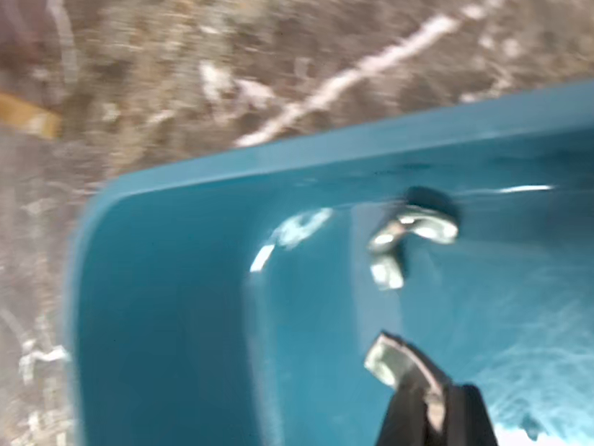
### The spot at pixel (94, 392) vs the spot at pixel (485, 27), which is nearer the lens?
spot at pixel (485, 27)

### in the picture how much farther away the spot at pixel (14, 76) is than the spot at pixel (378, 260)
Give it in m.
0.204

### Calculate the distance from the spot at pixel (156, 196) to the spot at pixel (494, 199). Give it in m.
0.093

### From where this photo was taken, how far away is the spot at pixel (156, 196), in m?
0.143

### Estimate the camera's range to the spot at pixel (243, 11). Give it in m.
0.200

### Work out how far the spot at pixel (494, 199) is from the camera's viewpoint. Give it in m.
0.132

